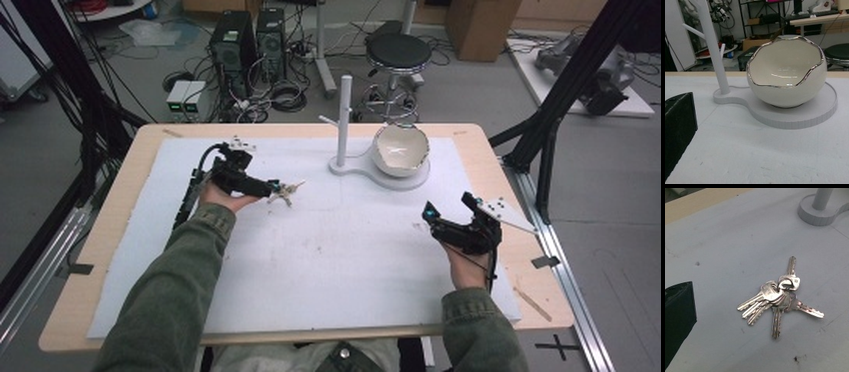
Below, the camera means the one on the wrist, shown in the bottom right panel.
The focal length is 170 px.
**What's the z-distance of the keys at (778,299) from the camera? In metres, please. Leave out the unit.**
0.182

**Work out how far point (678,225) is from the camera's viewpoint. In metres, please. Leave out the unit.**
0.244

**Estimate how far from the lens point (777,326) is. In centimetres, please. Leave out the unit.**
17.0

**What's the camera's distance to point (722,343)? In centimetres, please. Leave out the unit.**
16.2

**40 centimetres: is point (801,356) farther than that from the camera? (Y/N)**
N

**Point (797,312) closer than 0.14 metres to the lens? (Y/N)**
N

